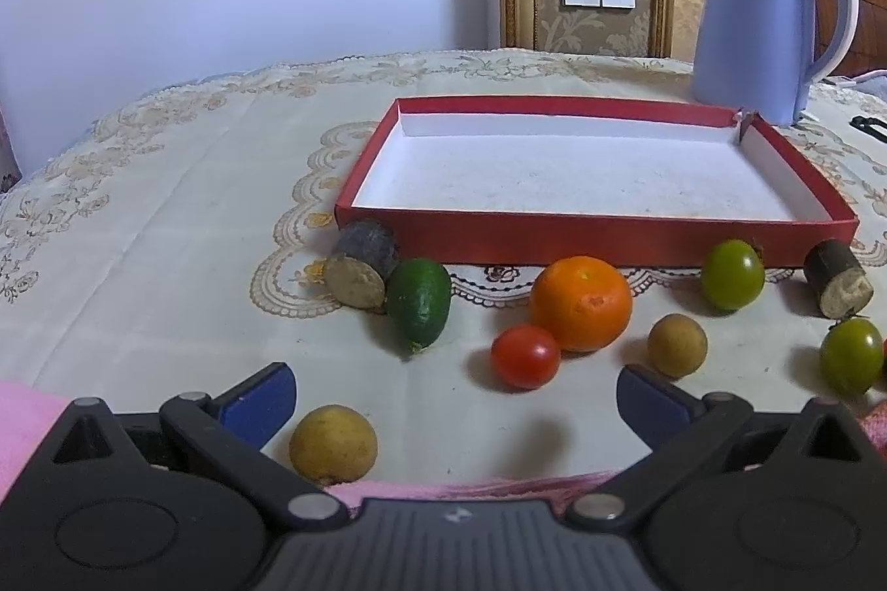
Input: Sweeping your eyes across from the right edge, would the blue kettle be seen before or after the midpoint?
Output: before
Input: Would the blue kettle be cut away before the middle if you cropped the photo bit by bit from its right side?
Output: yes
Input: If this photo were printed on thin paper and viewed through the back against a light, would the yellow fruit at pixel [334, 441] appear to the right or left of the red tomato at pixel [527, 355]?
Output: right
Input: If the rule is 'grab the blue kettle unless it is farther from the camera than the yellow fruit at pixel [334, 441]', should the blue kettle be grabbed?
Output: no
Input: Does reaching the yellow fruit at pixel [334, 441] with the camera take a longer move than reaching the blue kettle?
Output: no
